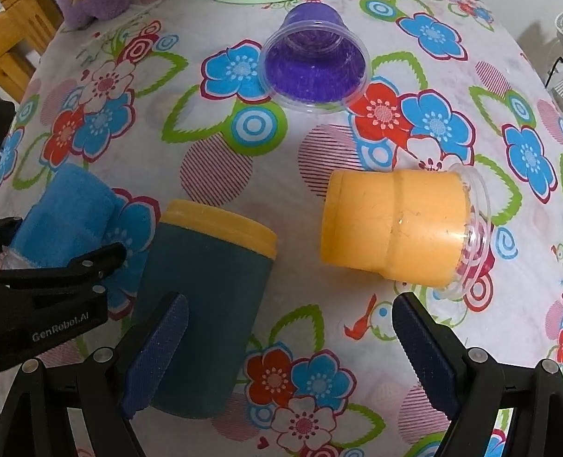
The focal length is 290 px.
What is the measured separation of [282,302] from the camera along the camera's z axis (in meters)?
0.175

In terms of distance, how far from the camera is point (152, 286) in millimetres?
129

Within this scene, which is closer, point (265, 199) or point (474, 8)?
point (265, 199)

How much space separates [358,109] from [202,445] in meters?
0.278

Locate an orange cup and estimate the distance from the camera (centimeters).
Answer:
(399, 235), 12.5 centimeters

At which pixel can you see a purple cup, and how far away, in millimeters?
(315, 59), 214 millimeters

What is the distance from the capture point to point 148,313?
0.410 feet

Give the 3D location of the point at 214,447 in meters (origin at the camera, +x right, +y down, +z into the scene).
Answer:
(-0.047, 0.151, 0.150)

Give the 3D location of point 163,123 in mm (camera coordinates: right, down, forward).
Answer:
(-99, -86, 212)

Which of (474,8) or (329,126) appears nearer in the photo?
(329,126)

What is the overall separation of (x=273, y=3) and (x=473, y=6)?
0.317 metres

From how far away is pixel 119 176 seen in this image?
0.661 ft

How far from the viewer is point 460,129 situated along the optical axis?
0.662 feet

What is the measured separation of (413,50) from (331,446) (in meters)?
0.352

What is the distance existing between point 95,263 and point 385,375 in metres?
0.195

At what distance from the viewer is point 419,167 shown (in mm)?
193

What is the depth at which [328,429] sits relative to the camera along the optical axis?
152mm

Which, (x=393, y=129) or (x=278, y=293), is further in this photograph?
(x=393, y=129)

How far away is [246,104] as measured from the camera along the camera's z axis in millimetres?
212
